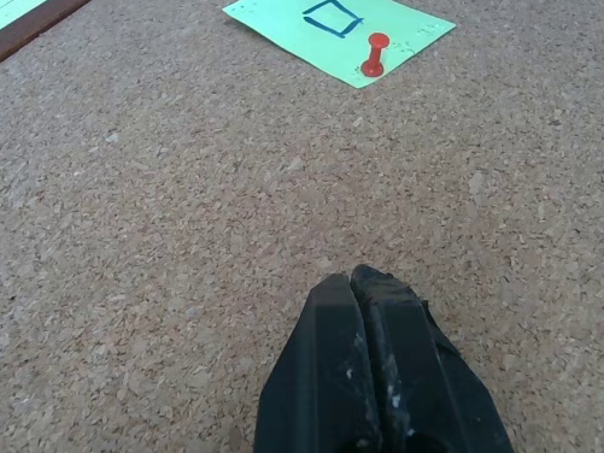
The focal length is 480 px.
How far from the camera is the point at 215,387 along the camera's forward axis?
0.312ft

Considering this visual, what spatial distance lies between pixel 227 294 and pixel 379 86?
88 millimetres

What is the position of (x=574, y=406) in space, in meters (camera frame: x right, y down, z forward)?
(0.051, 0.034, 0.084)

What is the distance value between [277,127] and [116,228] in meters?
0.06

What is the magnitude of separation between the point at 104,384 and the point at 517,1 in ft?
0.63

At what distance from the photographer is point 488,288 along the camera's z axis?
0.337 ft

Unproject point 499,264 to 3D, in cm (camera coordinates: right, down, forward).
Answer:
(4.5, 0.9, 10.6)

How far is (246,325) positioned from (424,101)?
0.297 feet

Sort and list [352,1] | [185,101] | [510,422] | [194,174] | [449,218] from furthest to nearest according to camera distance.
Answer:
[352,1], [185,101], [194,174], [449,218], [510,422]

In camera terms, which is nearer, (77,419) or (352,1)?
(77,419)

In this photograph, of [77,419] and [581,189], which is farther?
[581,189]

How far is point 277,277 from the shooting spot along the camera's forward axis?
11.1 centimetres

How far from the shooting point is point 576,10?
174 millimetres

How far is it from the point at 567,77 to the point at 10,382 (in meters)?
0.17

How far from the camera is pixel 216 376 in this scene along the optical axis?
0.10 m

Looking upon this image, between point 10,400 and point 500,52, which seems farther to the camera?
point 500,52

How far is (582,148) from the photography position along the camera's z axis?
0.13 meters

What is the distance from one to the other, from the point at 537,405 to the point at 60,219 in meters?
0.12

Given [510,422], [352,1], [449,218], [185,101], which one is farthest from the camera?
[352,1]

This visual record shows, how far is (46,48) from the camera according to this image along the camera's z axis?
19.6 cm

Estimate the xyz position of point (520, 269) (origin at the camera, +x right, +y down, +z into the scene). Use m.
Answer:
(0.049, 0.010, 0.105)

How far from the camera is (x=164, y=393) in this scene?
0.10 m

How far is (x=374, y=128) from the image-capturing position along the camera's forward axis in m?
0.14
